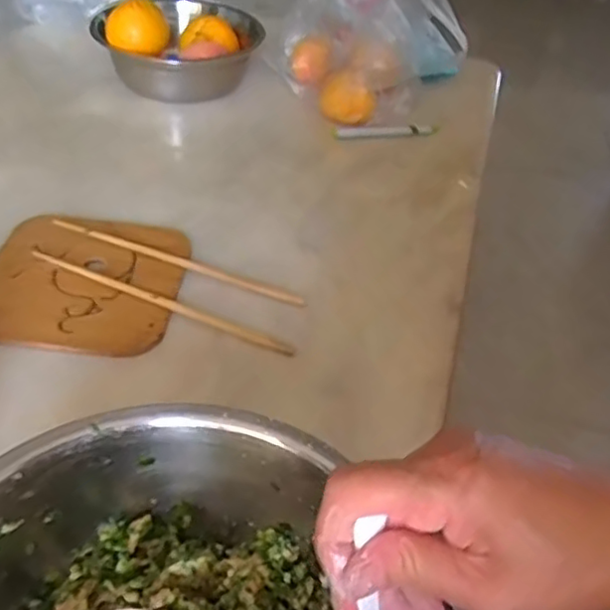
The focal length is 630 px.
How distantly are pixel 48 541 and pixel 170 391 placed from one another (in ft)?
0.468

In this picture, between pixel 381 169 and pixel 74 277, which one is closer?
pixel 74 277

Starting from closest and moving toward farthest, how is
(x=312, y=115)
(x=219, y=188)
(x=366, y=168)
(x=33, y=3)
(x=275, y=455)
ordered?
1. (x=275, y=455)
2. (x=219, y=188)
3. (x=366, y=168)
4. (x=312, y=115)
5. (x=33, y=3)

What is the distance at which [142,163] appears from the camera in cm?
68.0

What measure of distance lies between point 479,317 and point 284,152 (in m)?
0.539

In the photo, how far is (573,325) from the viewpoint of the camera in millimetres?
1123

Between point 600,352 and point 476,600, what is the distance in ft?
3.199

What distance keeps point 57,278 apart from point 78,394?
124 millimetres

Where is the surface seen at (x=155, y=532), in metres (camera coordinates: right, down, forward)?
(-0.081, 0.124, 0.343)

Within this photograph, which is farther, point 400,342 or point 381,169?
point 381,169

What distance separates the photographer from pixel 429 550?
22.4cm

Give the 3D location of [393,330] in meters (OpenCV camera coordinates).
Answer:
(0.074, 0.021, 0.522)

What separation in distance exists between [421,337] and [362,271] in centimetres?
8.9

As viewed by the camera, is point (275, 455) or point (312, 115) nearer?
point (275, 455)

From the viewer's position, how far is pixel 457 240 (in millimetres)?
622

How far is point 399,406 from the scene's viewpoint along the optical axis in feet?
1.505

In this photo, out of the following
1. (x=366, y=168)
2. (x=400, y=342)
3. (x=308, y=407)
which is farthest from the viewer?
(x=366, y=168)

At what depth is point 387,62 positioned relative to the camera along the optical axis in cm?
76.4

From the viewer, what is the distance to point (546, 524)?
21.0 centimetres

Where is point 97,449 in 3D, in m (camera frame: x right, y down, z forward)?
(-0.101, 0.071, 0.307)

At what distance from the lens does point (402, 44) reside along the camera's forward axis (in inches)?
30.14

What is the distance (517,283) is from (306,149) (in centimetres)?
62.5

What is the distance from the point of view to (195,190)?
0.640 metres
